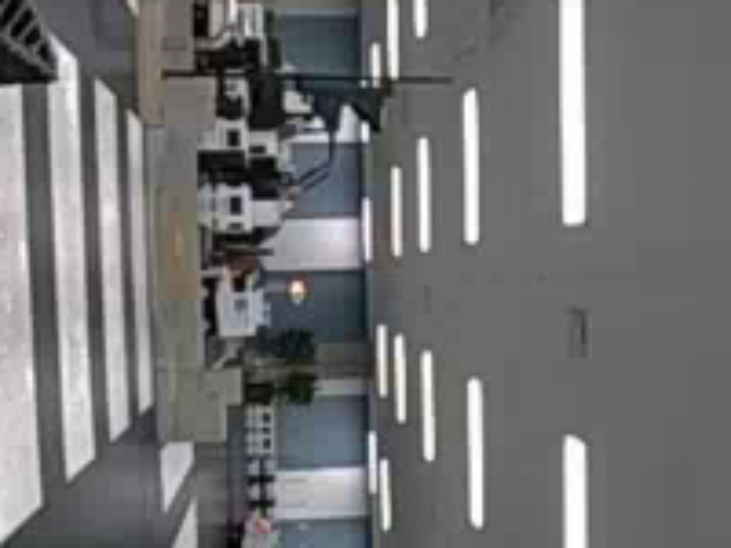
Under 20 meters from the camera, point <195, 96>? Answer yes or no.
yes
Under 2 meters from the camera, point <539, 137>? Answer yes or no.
no
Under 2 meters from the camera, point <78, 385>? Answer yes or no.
no
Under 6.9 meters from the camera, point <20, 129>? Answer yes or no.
yes
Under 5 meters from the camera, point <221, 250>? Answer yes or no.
no
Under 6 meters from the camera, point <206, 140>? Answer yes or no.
no
